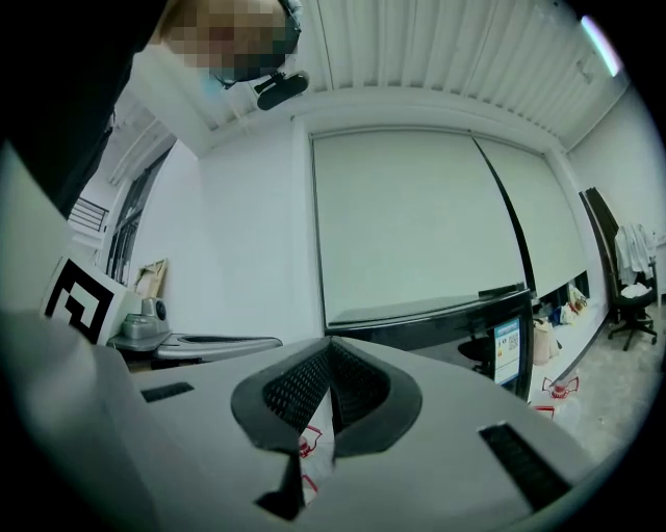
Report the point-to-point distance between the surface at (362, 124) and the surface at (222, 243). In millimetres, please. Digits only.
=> 1734
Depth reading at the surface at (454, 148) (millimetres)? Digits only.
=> 1198
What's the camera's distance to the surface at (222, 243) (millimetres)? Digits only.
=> 1027
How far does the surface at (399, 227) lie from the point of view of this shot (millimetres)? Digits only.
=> 1057
